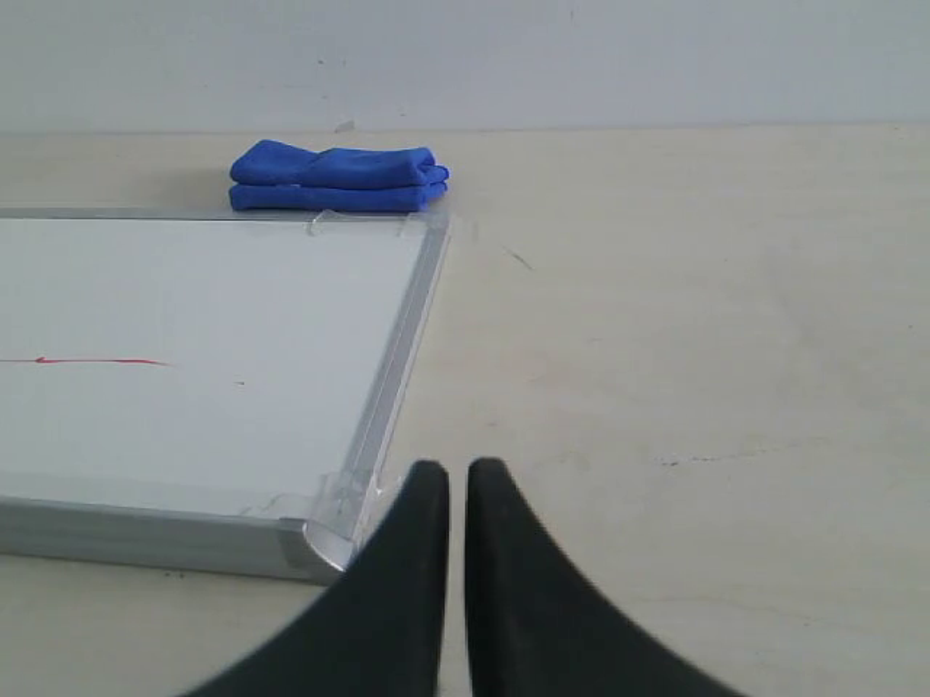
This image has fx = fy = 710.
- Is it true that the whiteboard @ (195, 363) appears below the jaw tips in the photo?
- Nope.
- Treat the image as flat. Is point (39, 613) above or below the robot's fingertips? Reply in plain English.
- In the image, point (39, 613) is below the robot's fingertips.
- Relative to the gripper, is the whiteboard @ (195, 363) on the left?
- yep
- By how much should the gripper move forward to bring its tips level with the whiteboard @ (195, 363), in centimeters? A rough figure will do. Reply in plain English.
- Approx. 29 centimeters.
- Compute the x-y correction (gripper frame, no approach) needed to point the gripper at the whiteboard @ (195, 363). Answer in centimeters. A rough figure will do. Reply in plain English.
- Move the gripper 15 centimeters left and 10 centimeters down.
